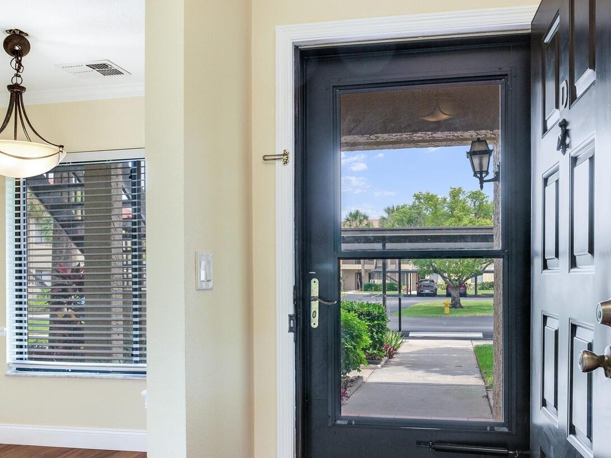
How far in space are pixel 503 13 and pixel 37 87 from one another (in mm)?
3208

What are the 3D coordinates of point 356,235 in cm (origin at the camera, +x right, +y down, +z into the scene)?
(21, 3, 236)

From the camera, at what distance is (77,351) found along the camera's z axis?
4.02 meters

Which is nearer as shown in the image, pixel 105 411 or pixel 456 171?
pixel 456 171

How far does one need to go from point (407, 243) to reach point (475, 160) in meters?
0.41

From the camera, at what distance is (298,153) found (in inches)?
91.8

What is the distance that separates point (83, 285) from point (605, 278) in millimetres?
3565

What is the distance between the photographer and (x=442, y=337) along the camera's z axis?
2.26m

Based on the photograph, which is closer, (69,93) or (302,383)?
(302,383)

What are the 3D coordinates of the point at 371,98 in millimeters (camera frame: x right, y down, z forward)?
(266, -524, 2378)

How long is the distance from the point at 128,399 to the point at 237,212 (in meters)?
2.36

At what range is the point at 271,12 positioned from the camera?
7.73ft

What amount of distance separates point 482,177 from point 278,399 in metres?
1.18

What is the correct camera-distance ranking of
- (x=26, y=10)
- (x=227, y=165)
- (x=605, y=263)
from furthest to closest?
(x=26, y=10) > (x=227, y=165) > (x=605, y=263)

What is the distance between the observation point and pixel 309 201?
239 cm

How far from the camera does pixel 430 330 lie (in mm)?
2272

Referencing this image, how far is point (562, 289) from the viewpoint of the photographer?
1643 millimetres

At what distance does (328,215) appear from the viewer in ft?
7.78

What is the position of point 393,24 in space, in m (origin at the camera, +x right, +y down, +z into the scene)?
(0.33, -0.77, 2.24)

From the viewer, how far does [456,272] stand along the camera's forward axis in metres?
2.27

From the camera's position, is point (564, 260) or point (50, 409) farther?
point (50, 409)

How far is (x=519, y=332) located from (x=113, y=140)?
3.02m

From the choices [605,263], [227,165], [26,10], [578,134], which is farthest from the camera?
[26,10]
